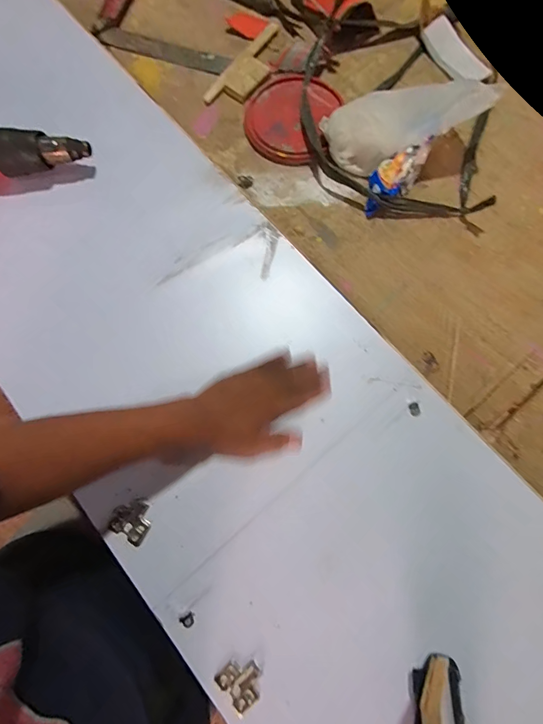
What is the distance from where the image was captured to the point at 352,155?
0.624 m

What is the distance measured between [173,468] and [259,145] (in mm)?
555

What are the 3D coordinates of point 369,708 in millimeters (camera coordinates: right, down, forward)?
(115, 408, 444)

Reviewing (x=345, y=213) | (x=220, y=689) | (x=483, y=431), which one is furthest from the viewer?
(x=345, y=213)

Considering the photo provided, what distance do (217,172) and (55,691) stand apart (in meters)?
0.675

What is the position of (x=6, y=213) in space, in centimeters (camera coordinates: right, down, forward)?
(-43.5, -24.5, 61.9)

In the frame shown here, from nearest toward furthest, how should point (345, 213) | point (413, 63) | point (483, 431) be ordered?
point (483, 431) → point (345, 213) → point (413, 63)

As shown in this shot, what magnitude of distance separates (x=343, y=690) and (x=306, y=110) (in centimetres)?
84.6

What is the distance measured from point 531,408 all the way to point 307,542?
1.214ft

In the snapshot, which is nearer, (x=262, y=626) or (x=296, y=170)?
(x=262, y=626)

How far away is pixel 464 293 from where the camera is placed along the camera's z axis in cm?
58.9

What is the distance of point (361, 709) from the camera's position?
1.458 ft

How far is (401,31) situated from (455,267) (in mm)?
490

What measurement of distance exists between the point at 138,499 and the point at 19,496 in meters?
0.162

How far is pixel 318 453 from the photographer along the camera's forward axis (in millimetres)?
512

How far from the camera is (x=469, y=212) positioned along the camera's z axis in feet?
1.999

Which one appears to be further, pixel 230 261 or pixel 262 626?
pixel 230 261

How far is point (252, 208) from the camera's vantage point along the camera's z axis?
0.609 meters

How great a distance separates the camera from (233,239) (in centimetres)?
58.7

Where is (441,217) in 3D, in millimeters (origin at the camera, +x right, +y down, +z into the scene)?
(279, -237, 618)

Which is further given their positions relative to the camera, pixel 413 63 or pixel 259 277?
pixel 413 63

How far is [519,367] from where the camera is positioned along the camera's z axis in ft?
1.836

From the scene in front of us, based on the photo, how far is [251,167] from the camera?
0.653 meters
